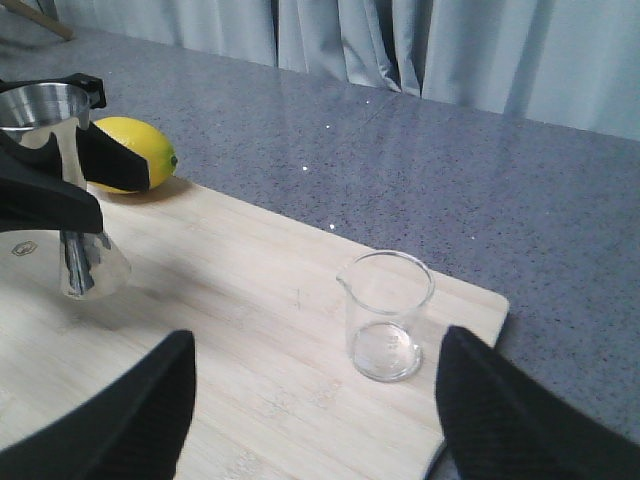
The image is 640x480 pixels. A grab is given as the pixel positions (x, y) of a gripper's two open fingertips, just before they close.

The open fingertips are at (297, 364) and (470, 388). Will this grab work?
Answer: No

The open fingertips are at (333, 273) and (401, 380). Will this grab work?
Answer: Yes

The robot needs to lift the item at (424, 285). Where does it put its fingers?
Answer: [[318, 307], [448, 323]]

